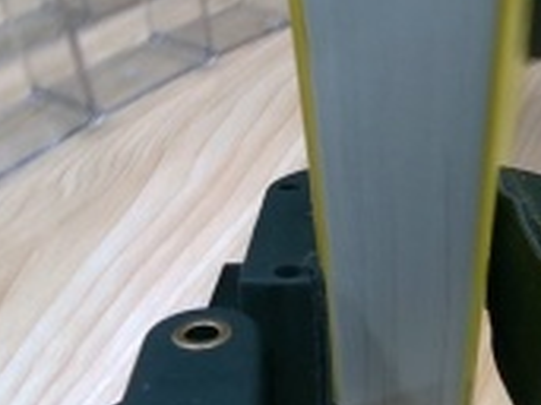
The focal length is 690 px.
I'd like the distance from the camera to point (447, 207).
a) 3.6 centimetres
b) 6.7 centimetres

b) 6.7 centimetres

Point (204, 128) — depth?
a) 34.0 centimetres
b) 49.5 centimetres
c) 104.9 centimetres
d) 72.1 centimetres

a) 34.0 centimetres

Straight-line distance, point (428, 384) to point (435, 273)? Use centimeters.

1.5 centimetres

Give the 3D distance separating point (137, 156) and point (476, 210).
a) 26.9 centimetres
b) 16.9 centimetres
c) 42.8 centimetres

a) 26.9 centimetres

